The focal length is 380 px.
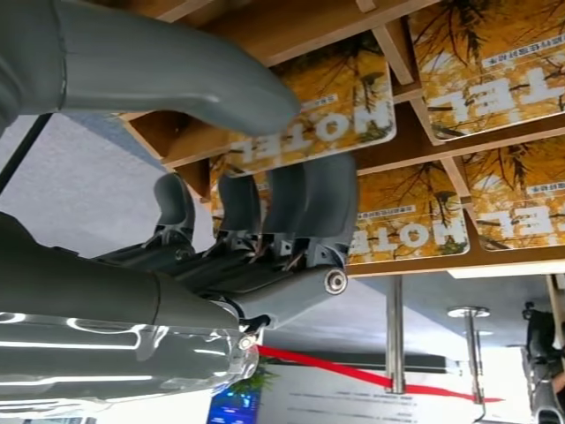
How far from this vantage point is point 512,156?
0.136 m

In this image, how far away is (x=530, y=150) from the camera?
13.4 cm

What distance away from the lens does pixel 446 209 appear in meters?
0.145

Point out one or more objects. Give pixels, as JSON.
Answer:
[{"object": "yellow card", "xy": [335, 109]}]

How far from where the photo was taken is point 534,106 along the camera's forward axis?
0.097 metres

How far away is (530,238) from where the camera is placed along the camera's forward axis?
128 millimetres

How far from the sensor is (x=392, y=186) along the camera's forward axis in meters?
0.159
